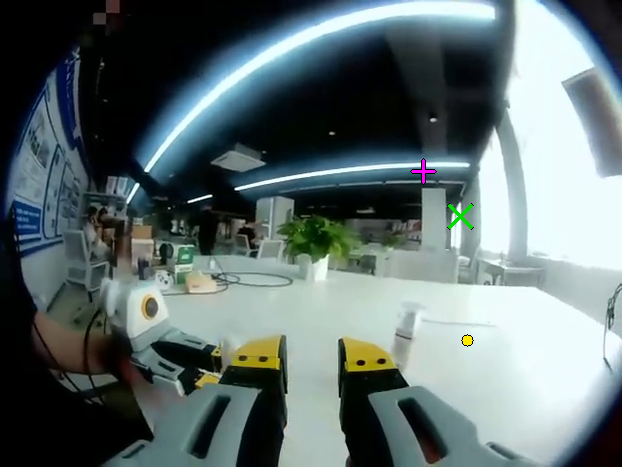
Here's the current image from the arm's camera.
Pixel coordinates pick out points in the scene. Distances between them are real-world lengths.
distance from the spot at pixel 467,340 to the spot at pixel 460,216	5.0m.
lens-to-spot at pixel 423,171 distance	3.7m.
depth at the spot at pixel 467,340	0.3m.
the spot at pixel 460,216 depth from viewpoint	4.2m.
